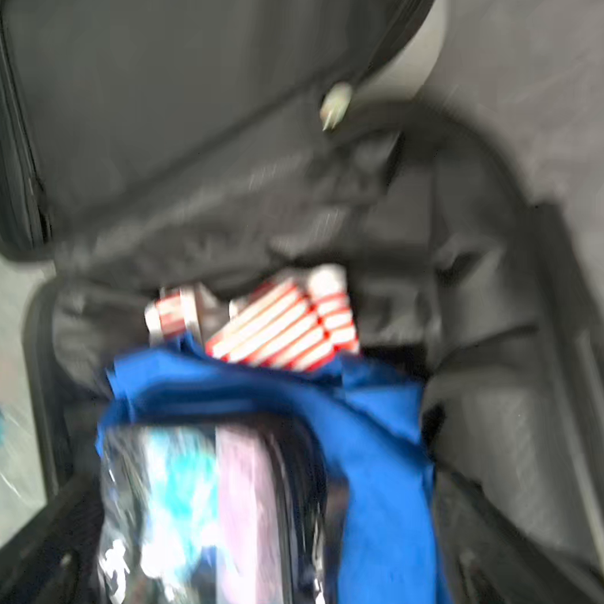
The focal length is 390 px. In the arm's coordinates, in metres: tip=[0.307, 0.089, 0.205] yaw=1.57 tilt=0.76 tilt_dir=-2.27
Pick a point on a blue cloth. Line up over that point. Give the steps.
Blue cloth: pixel (356, 401)
Where the gripper would land: (421, 364)
Gap right in the image ≈ -0.032 m
Gap up in the image ≈ -0.022 m
Image right, in the arm's axes = (cos(yaw), sin(yaw)) = (cos(1.57), sin(1.57)) = (0.001, 1.000)
Image up, in the arm's axes = (-sin(yaw), cos(yaw)) = (-1.000, 0.001)
Move = gap right × image right + gap up × image up = -0.032 × (0.001, 1.000) + (-0.022) × (-1.000, 0.001) = (0.022, -0.032) m
Target = tip + move = (0.307, 0.089) + (0.022, -0.032) = (0.329, 0.057) m
Length of the move = √(0.022² + (-0.032)²) = 0.039 m
Lined up before moving (within 0.02 m)? 0.039 ≥ 0.02, so no
